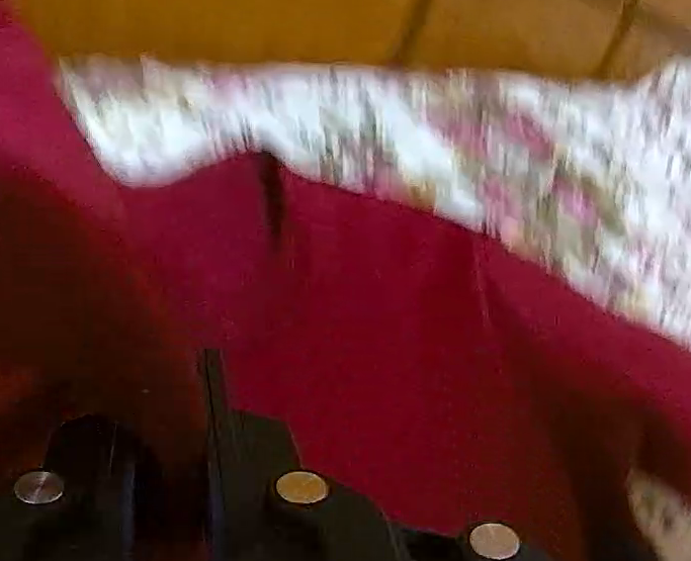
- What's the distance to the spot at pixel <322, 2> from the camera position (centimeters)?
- 44.9 cm.
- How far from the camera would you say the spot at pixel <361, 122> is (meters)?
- 0.389 m.
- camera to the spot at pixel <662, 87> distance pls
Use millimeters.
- 835 mm.
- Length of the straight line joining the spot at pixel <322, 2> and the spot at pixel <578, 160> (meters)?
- 0.267 m.
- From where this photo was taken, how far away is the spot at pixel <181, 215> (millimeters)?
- 243 mm.
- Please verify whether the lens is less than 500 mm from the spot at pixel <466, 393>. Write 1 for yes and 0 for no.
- 1
